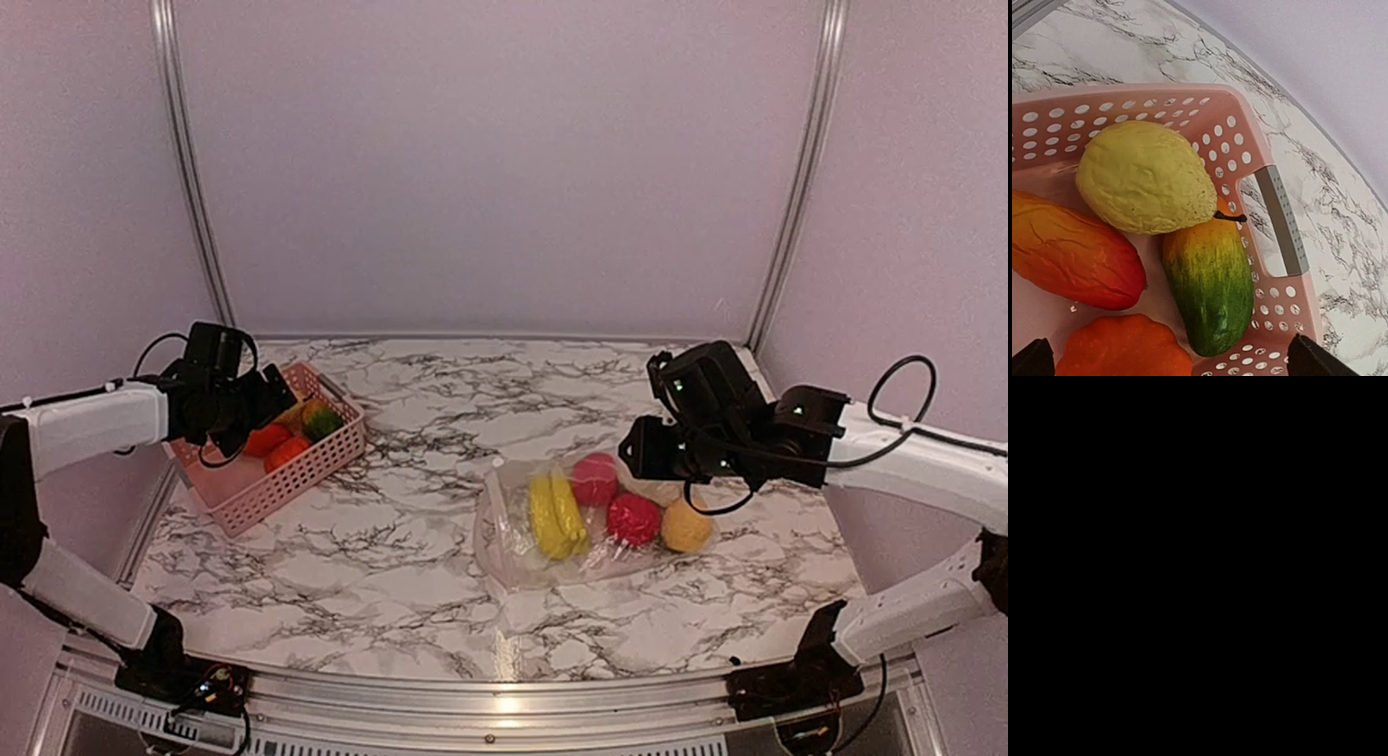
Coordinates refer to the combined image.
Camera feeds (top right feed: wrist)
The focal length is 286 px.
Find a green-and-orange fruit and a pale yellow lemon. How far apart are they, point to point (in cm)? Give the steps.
Green-and-orange fruit: pixel (1209, 284), depth ≈ 18.4 cm
Pale yellow lemon: pixel (1141, 178), depth ≈ 15.9 cm
Gap across the image ≈ 7.9 cm
Depth gap = 18.4 - 15.9 = 2.5 cm
Straight-line distance = √(gap across the image² + depth gap²) = √(7.9² + 2.5²) = 8.3 cm
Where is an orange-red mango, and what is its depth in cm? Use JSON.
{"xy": [1062, 249], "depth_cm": 14.9}
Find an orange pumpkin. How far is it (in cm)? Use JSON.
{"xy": [1125, 360], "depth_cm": 13.8}
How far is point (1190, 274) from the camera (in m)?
0.189
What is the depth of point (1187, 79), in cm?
28.9
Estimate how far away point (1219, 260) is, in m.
0.186
